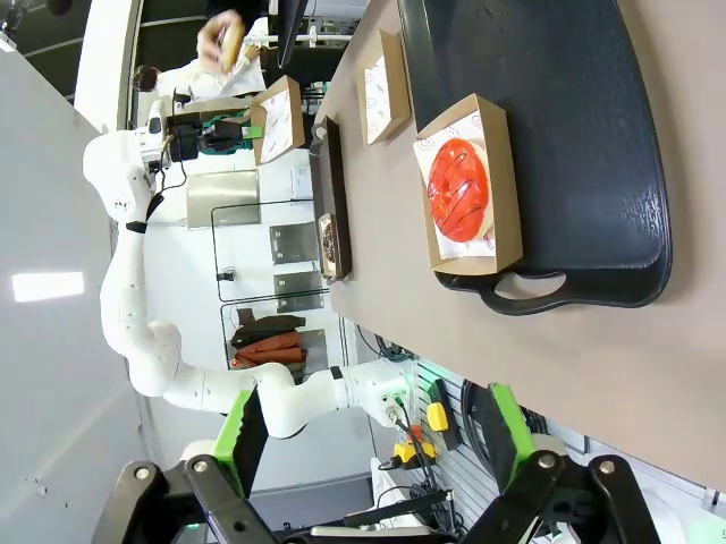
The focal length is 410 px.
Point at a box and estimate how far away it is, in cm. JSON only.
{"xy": [472, 119], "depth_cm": 31.6}
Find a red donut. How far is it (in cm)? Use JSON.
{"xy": [457, 178], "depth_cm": 35.1}
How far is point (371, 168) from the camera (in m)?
0.705
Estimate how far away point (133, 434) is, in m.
3.206
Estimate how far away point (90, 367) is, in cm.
264.5
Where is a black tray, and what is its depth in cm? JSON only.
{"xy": [553, 61], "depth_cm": 24.5}
